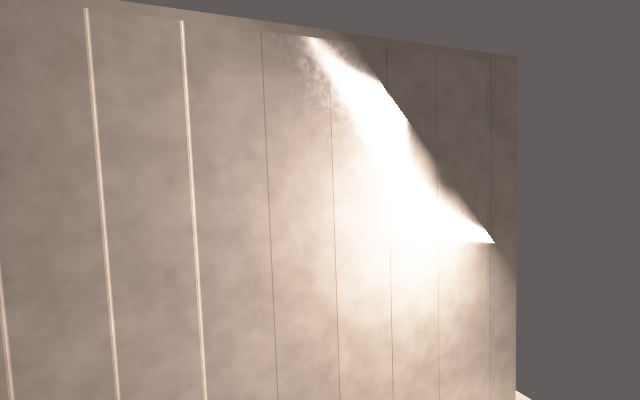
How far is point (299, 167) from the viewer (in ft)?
5.090

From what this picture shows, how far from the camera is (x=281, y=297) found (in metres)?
1.552

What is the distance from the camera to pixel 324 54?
1568mm

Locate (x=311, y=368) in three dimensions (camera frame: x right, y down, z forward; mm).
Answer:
(-38, 761, 1631)

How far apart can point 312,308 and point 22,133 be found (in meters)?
1.242

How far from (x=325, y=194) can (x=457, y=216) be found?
79.3 cm

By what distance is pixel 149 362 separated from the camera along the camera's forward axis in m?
1.351

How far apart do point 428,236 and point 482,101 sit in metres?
0.799

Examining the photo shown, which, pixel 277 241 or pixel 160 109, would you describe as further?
pixel 277 241

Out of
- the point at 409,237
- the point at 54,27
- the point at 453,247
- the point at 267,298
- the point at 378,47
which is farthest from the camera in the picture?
the point at 453,247

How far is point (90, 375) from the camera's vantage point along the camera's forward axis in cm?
127.5

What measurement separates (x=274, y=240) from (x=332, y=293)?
380mm

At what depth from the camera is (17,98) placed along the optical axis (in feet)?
3.764

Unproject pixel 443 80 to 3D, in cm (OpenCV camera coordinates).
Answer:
(63.1, -61.0, 184.5)

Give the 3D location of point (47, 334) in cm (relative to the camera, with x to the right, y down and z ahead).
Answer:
(-91.7, 45.3, 121.6)

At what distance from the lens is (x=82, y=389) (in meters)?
1.267

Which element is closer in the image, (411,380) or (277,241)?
(277,241)

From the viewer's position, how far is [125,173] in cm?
128.3

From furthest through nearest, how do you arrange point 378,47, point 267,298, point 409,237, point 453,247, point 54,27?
point 453,247 → point 409,237 → point 378,47 → point 267,298 → point 54,27

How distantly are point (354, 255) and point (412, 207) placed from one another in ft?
1.294

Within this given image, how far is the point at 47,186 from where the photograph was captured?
1.192 metres

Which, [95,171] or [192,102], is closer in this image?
[95,171]

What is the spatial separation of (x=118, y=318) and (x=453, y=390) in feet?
5.706
